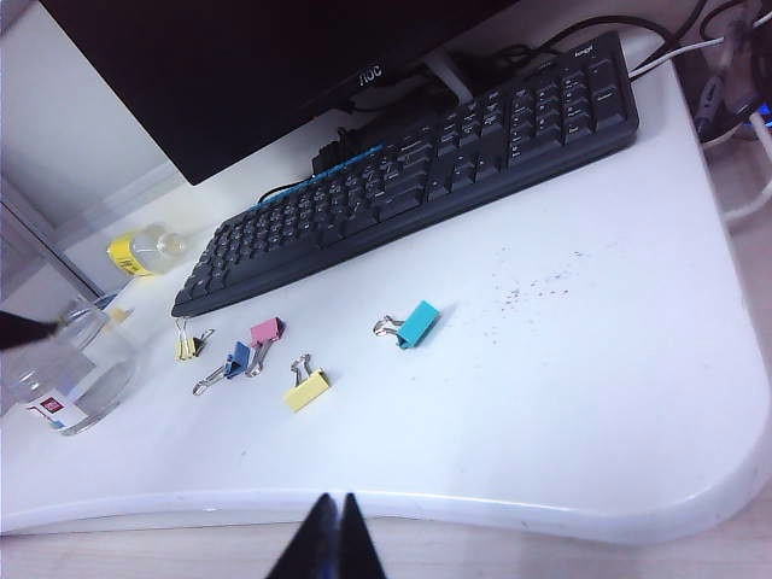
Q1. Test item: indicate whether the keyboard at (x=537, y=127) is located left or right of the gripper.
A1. Right, judging by the image.

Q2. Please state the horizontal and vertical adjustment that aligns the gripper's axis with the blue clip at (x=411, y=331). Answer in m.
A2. In the end effector's frame, pointing the fingers straight at the blue clip at (x=411, y=331) calls for a shift of 0.015 metres to the right and 0.093 metres down.

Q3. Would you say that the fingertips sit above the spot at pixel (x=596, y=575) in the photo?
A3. Yep.

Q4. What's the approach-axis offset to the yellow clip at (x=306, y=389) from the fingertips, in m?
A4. Around 0.177 metres to go.

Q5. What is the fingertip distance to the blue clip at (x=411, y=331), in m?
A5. Around 0.201 metres, I'd say.

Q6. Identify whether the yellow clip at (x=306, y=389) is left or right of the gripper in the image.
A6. Left, no doubt.

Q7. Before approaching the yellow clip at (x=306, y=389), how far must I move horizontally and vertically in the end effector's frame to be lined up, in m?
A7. Go 0.045 metres to the left and 0.134 metres down.

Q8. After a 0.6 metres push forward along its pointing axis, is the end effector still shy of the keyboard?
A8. nope

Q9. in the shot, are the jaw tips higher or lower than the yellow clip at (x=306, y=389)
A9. In the shot, the jaw tips appear lower than the yellow clip at (x=306, y=389).

